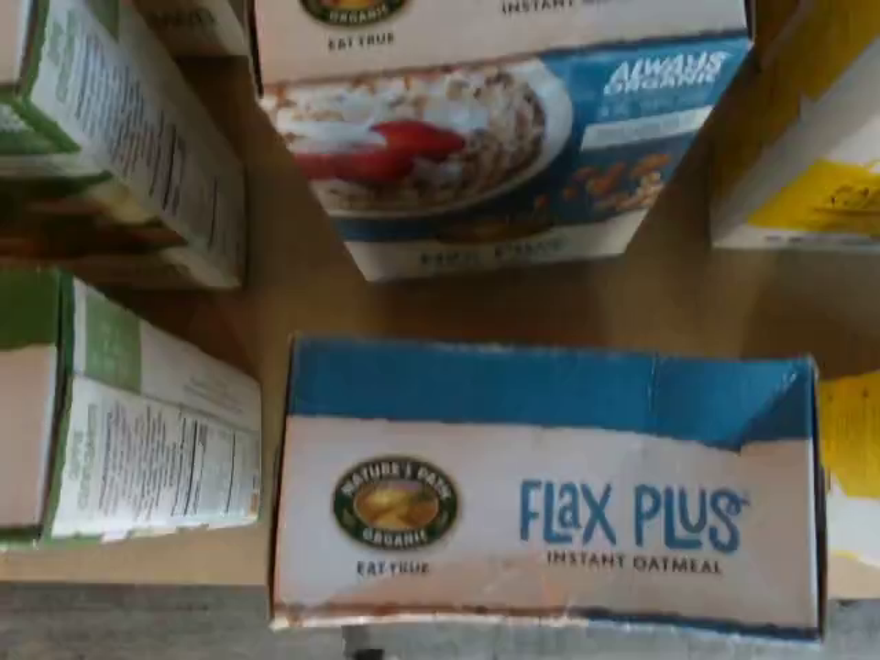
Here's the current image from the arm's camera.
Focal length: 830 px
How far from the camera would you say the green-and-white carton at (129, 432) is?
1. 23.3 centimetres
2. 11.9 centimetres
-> 1
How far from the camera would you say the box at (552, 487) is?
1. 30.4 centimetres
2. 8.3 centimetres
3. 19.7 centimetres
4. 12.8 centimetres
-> 3
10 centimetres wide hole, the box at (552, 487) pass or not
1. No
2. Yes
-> 2
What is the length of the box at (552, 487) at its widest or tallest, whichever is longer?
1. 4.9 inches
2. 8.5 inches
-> 1
